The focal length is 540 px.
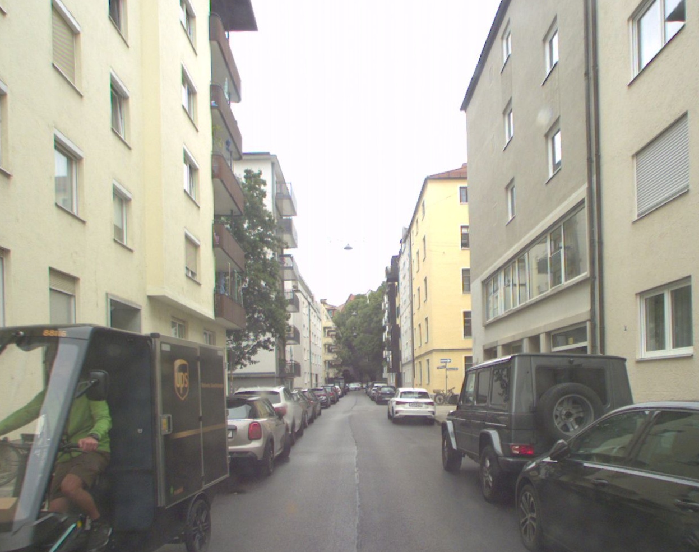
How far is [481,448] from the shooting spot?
7.51m

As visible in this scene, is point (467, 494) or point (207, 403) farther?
point (467, 494)

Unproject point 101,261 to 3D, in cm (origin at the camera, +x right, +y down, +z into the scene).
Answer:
(-585, -26, 1318)

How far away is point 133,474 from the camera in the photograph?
4107 millimetres

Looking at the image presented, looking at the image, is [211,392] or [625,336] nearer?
[211,392]

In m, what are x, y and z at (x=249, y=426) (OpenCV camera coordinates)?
(-1.72, 2.55, 9.05)

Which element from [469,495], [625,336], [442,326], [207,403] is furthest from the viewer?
[442,326]

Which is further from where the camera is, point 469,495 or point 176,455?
point 469,495

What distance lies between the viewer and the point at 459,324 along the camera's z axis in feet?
132

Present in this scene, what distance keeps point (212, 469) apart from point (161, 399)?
1.27 metres

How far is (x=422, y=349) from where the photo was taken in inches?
1835

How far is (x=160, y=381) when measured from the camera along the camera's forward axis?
14.0 ft

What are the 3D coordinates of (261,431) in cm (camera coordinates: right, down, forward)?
(-154, 268, 914)

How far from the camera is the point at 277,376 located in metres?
41.8

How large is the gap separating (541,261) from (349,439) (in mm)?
10956

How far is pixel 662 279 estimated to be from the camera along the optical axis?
1015 cm

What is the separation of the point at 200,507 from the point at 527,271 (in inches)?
600

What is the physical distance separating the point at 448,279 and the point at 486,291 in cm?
1719

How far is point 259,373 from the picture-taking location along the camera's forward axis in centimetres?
4093

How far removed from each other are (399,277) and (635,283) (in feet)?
183

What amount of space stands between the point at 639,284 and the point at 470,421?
508 centimetres

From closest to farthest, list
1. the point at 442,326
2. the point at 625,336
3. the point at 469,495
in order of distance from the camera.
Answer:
1. the point at 469,495
2. the point at 625,336
3. the point at 442,326

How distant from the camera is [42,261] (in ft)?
34.9
